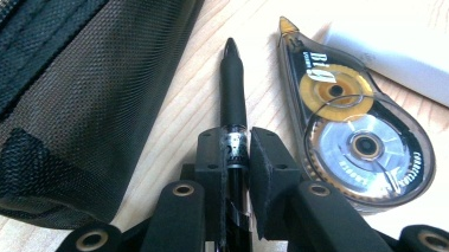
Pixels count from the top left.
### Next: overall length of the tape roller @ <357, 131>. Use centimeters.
8.4

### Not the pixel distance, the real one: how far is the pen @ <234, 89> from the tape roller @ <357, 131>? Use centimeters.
5.2

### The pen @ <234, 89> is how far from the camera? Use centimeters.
10.8

